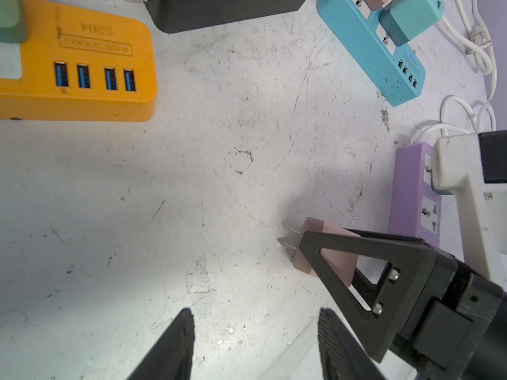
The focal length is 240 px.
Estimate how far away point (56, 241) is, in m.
0.138
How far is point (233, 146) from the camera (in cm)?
20.0
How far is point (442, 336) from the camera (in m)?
0.120
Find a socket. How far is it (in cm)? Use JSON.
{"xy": [186, 5], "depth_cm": 16.6}
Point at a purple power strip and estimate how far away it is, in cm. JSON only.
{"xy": [416, 201], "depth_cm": 26.7}
